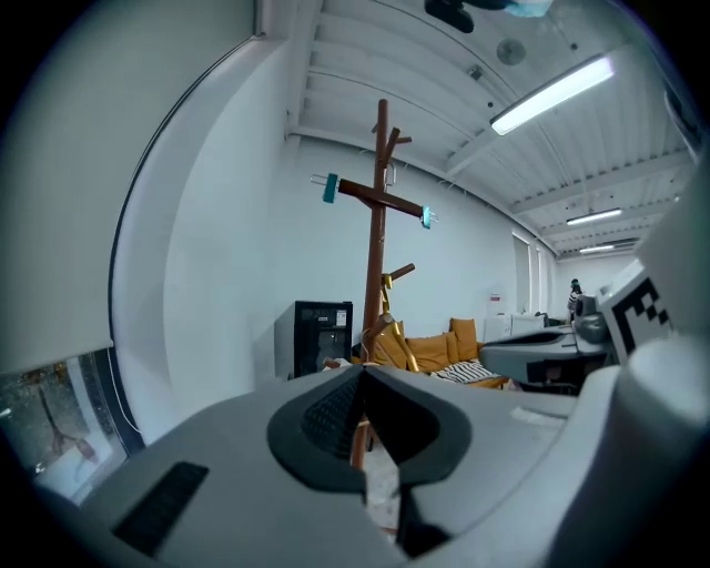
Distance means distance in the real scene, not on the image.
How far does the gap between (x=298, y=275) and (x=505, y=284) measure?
3.202m

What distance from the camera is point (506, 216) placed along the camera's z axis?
257.5 cm

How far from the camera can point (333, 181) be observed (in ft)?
0.982

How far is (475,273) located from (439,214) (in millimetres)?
973

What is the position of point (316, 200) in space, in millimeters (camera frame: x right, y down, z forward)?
(-396, -813, 1503)

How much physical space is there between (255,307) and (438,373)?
171.8 cm

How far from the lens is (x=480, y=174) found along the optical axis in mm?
1905

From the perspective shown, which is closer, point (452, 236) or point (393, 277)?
point (393, 277)

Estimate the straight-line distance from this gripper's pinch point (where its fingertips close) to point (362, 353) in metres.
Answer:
0.260

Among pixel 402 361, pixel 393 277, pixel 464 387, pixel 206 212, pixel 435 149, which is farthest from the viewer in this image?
pixel 435 149

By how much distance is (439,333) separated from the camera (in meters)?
1.819

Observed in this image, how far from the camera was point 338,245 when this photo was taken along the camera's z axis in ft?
5.043

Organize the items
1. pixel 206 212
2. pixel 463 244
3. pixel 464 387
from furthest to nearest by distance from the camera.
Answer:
pixel 463 244
pixel 206 212
pixel 464 387

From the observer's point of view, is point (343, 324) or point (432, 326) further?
point (432, 326)

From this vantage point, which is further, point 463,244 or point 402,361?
point 463,244

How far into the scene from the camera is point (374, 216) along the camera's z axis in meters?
0.359

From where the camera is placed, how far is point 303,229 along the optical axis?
144.6 centimetres

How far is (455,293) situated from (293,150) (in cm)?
248.7

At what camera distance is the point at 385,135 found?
367 millimetres

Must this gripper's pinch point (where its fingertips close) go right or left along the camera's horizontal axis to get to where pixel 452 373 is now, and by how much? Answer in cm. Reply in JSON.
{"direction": "right", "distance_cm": 89.8}

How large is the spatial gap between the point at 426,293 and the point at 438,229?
0.845m

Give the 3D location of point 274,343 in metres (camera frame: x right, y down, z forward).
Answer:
(-0.698, 0.501, 1.285)

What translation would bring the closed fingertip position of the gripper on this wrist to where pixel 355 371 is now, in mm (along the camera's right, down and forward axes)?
(-9, 1, -12)

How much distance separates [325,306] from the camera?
3.570ft

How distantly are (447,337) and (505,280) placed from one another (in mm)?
1808

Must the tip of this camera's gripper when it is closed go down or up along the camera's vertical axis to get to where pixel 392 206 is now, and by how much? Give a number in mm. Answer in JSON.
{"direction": "up", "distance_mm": 227}

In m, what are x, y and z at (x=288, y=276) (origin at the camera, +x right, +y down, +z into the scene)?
(-0.588, -0.061, 1.378)
